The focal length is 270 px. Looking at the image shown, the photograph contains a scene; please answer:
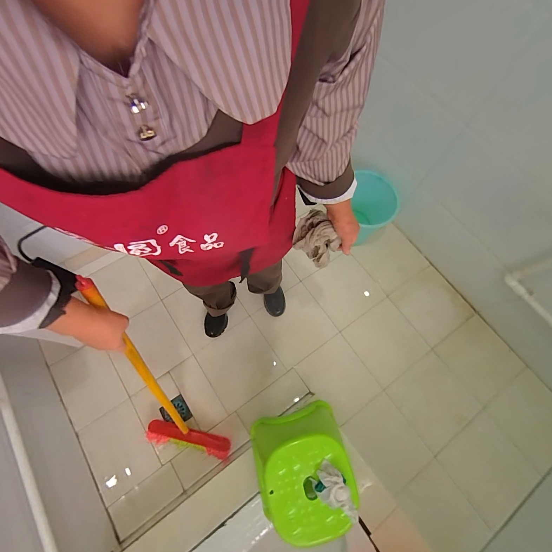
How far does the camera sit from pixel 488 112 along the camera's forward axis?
2.910ft

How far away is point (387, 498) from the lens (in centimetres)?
92.8

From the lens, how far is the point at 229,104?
0.165 meters

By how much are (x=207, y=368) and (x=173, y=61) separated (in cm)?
122.2

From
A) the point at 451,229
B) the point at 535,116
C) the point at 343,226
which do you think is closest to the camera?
the point at 343,226

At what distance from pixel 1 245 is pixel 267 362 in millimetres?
1049

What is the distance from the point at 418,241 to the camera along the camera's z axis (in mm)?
1388

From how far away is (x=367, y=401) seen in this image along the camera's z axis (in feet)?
3.878

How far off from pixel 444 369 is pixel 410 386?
0.642 ft

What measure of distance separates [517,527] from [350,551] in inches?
36.55

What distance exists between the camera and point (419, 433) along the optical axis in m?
1.154

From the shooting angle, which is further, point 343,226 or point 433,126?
point 433,126

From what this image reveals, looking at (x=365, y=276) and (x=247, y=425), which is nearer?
(x=247, y=425)

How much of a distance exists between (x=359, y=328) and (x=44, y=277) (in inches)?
47.14

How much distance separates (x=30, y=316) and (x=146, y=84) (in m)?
0.344

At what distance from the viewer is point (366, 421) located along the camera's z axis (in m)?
1.140

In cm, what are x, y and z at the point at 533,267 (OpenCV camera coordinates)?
(93.7, -3.0, 98.8)

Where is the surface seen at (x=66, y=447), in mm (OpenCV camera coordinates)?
(-807, 663, 1047)

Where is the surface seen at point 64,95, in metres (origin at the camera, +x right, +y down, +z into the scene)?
(-0.098, -0.084, 0.126)

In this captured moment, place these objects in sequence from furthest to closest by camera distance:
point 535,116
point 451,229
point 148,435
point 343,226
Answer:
point 451,229 > point 148,435 > point 535,116 > point 343,226

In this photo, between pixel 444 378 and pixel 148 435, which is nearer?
pixel 148 435

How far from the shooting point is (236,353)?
4.097 ft

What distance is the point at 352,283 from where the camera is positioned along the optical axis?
1349mm
